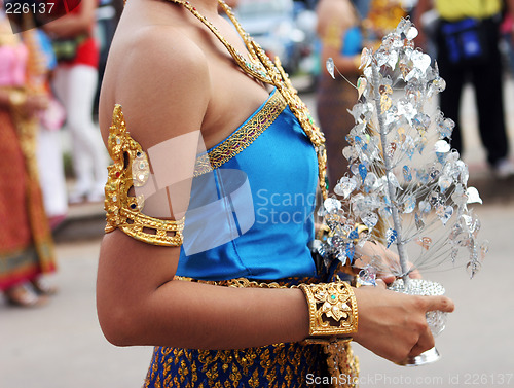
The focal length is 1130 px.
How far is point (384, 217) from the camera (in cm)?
128.8
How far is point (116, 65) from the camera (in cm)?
115.9
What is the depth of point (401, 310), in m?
1.22
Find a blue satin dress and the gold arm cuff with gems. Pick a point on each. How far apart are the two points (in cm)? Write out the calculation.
Blue satin dress: pixel (255, 203), depth: about 124.6 cm
Gold arm cuff with gems: pixel (330, 310), depth: about 119.9 cm
Gap in the image plane: about 13.8 cm
Depth gap = 124.6 - 119.9 = 4.7 cm
Straight-line distance = sqrt(gap in the image plane^2 + depth gap^2) = sqrt(13.8^2 + 4.7^2) = 14.6 cm
